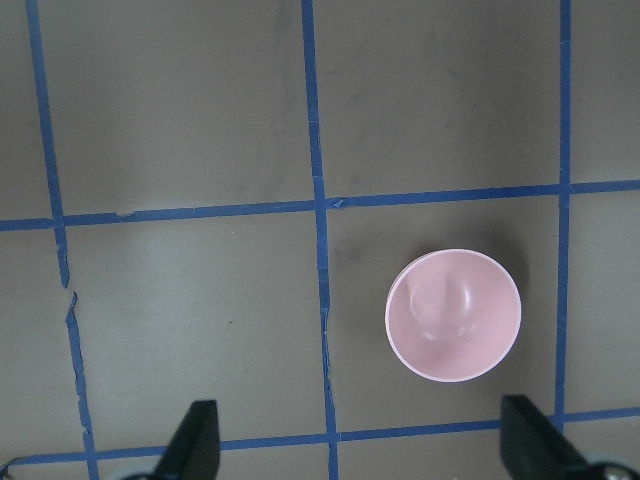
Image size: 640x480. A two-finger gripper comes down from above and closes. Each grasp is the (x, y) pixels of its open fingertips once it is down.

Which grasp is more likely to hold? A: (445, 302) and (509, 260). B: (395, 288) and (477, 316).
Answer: A

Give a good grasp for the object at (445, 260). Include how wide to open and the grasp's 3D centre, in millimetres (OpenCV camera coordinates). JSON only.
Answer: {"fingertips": [[444, 308], [499, 254]], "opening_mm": 71, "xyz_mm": [140, 37, 430]}

